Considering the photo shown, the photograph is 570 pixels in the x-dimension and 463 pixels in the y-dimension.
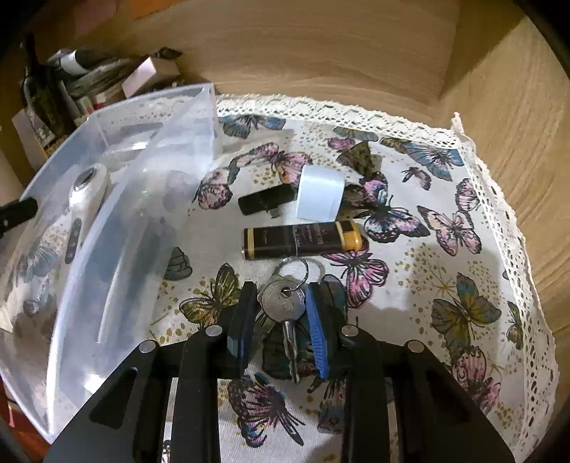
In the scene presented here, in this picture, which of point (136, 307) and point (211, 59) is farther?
point (211, 59)

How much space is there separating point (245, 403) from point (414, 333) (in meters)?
0.107

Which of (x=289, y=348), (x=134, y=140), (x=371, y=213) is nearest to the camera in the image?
(x=289, y=348)

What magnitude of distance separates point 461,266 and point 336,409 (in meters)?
0.144

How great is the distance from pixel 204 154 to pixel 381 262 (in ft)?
0.557

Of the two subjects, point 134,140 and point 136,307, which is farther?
point 134,140

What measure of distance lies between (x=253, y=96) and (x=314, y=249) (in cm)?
21.5

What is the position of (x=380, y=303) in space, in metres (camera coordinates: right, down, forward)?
(0.063, 0.041, 0.123)

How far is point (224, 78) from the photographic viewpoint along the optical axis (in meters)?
0.281

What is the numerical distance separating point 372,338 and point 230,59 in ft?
1.241

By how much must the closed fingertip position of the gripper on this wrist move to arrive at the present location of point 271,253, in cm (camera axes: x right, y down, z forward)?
(-0.6, -2.6, 0.9)

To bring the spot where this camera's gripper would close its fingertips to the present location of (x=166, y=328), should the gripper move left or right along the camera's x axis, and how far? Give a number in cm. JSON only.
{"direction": "left", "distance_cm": 6.9}

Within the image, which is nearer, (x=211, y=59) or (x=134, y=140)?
(x=134, y=140)

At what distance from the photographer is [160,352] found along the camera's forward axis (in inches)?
2.59

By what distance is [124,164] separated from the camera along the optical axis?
0.208 metres

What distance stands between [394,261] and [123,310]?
0.186 meters

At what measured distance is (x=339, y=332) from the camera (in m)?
0.077

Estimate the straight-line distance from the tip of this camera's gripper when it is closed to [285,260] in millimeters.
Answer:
25

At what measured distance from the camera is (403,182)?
18.5cm

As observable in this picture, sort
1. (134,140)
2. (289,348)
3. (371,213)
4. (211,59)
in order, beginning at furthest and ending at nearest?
1. (211,59)
2. (134,140)
3. (371,213)
4. (289,348)

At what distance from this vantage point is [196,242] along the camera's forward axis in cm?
14.8

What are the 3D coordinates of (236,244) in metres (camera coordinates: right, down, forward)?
(-0.029, 0.005, 0.147)

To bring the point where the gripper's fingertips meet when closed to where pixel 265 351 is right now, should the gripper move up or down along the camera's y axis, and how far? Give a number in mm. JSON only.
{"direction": "down", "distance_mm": 26}

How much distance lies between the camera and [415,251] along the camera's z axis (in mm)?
143

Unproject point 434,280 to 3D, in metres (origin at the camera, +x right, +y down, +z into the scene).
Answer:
(0.112, 0.032, 0.128)

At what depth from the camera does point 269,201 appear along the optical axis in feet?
0.553

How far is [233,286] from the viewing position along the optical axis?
0.130 m
